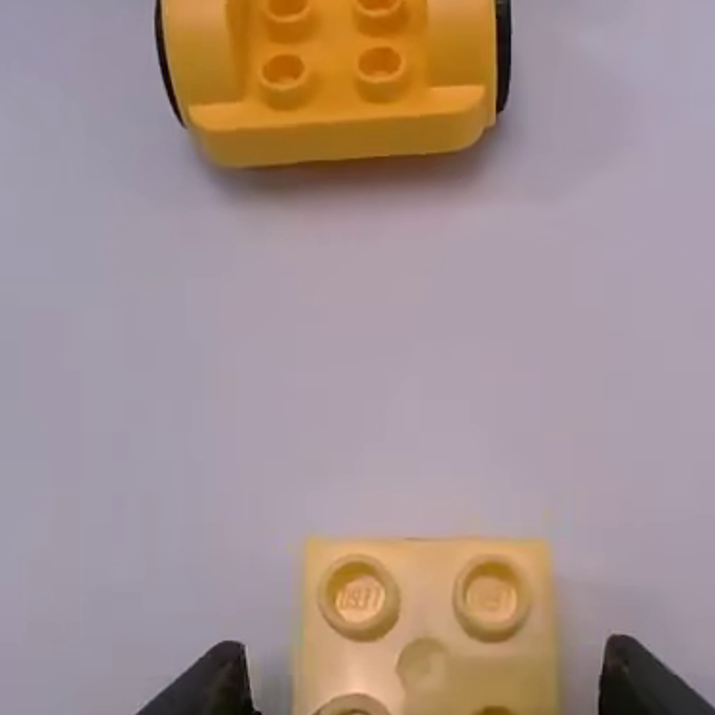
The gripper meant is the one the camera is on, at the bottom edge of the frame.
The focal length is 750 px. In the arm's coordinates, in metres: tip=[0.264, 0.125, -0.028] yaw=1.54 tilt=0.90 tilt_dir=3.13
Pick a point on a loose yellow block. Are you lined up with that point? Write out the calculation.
Loose yellow block: pixel (426, 704)
Where the gripper would land if lowered vertically: (427, 683)
Error right in the image ~ 0.000 m
Error up in the image ~ -0.003 m
Image right, in the arm's axes = (cos(yaw), sin(yaw)) = (cos(1.54), sin(1.54)) = (0.031, 1.000)
Image up, in the arm's axes = (-sin(yaw), cos(yaw)) = (-1.000, 0.031)
Move = error right * image right + error up * image up = 0.000 * (0.031, 1.000) + (-0.003) * (-1.000, 0.031) = (0.003, 0.000) m
Goal = tip + move = (0.264, 0.125) + (0.003, 0.000) = (0.267, 0.125) m
Length of the move = sqrt(0.003**2 + 0.000**2) = 0.003 m
Lined up (within 0.02 m)? 0.003 < 0.02, so yes
